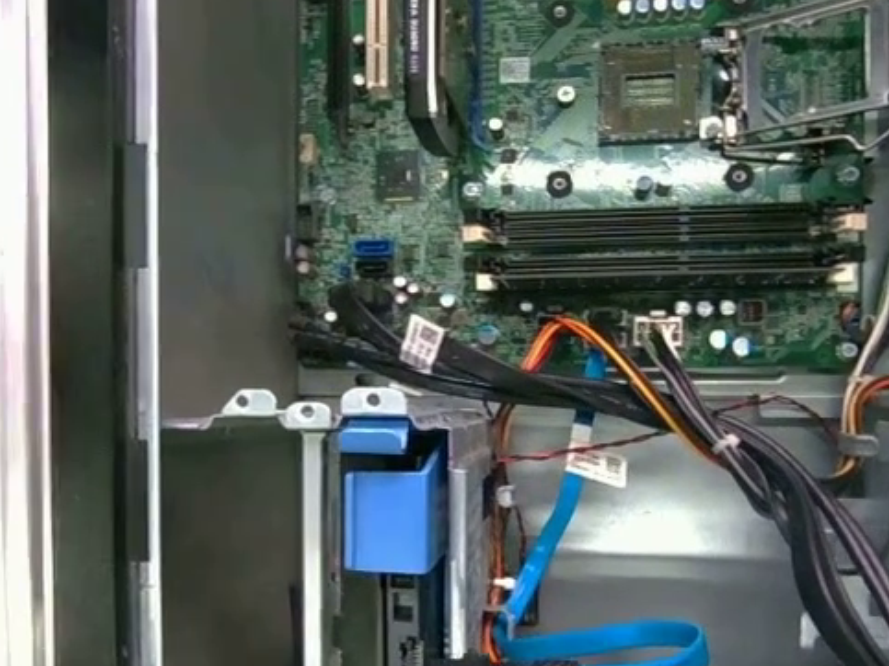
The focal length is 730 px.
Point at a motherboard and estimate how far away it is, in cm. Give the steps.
Pixel: (617, 144)
Opposite edges: (299, 166), (867, 166)
Span in the image = 867 - 299 = 568 px
Real span: about 24.6 cm
Distance = focal length * real span / span in the image = 730 * 24.6 / 568 = 31.6 cm
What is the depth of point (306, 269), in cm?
32.8
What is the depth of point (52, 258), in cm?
18.5
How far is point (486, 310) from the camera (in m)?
0.324
